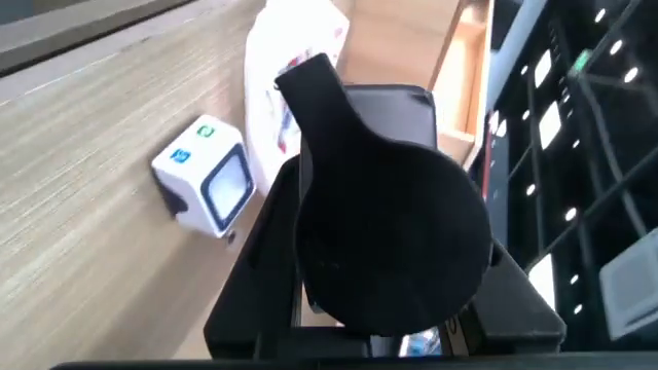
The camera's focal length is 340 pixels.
Pixel 109,355 lies at roughly 38 cm from the camera.
The camera is separated from pixel 218,114 by 43 cm.
The range from the camera to pixel 221,56 is 40 cm.
Taking depth into account, pixel 218,114 and pixel 417,14 are 61 cm apart.
Relative to the camera, pixel 107,210 sits at a depth of 31 cm.
Pixel 417,14 has a depth from the camera of 81 cm.
